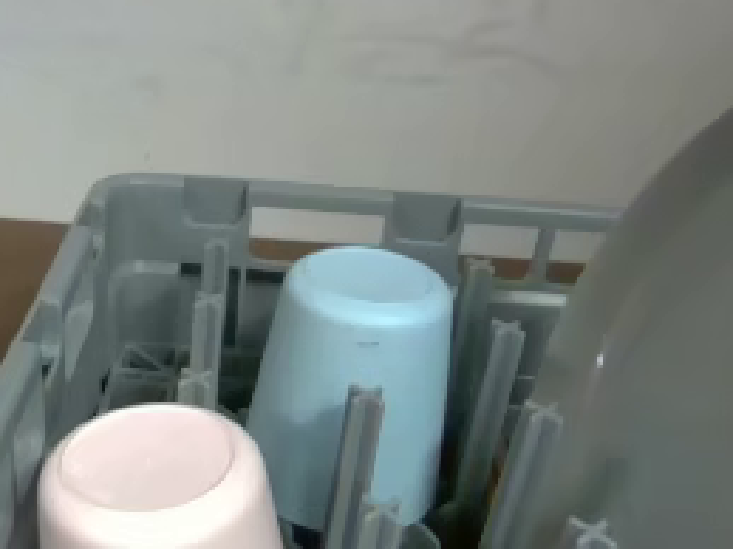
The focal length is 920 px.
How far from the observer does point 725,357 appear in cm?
31.1

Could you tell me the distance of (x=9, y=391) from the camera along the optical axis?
249 mm

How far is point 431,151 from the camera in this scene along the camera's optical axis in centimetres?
62.5

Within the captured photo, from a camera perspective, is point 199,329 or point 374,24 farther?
point 374,24

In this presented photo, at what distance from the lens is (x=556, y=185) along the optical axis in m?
0.645

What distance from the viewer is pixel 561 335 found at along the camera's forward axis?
36.5 cm

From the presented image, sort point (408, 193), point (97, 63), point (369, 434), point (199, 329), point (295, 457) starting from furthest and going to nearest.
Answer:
1. point (97, 63)
2. point (408, 193)
3. point (199, 329)
4. point (295, 457)
5. point (369, 434)

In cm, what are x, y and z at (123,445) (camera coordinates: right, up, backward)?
(-6.2, -4.4, -22.7)

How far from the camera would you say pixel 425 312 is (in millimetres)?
323

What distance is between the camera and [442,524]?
1.208 feet

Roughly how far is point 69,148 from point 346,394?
1.171ft

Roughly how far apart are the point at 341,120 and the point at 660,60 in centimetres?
19.1

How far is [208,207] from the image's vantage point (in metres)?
0.428

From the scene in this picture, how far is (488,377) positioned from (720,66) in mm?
341

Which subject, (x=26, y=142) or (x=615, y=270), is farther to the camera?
(x=26, y=142)

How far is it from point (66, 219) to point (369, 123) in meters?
0.213

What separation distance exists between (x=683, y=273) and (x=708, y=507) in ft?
0.277

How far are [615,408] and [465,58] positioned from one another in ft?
1.030

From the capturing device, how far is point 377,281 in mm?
332

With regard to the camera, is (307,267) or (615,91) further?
(615,91)

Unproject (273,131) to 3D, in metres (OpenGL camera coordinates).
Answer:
(-0.062, 0.093, -0.607)

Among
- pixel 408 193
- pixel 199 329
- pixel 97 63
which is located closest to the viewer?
pixel 199 329

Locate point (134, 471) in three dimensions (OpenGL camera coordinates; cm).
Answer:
(-5.6, -4.8, -21.8)
